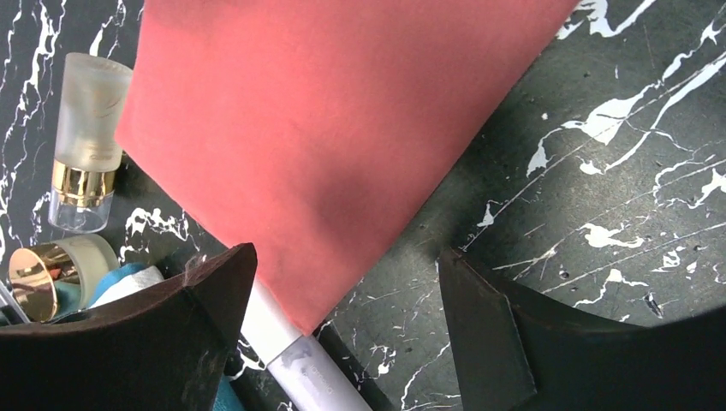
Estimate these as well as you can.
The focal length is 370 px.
Is less or more of the perfume bottle at (97, 79) found on the photo's right half than on its left half? Less.
Is 'go right' good advice for getting the gripper to the perfume bottle at (97, 79), judging by the camera view? No.
